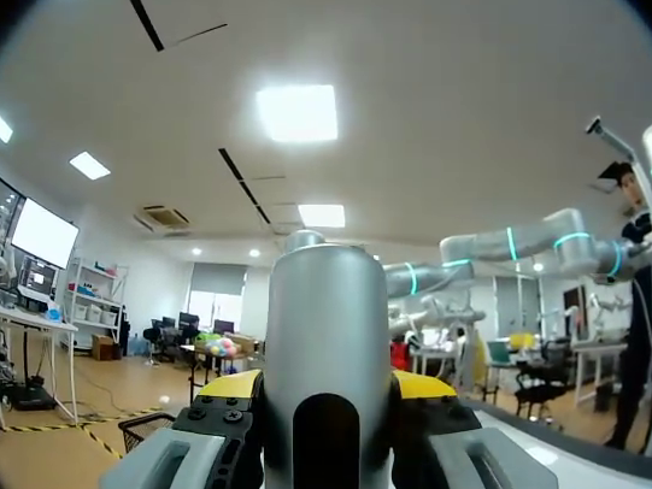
- Depth reading at the probe @ (326,363)? (Unit: m) Leave out the unit.
= 0.07
- Depth reading at pixel (332,76)? (Unit: m) Leave out the unit.
= 1.57
- Depth reading at pixel (228,307)? (Unit: m) Leave out the unit.
= 5.01
- Depth reading at pixel (175,281)? (Unit: m) Leave out the unit.
= 5.24
- Depth reading at pixel (436,76)? (Unit: m) Leave out the unit.
= 1.43
- Depth reading at pixel (383,216)? (Unit: m) Leave out the unit.
= 3.52
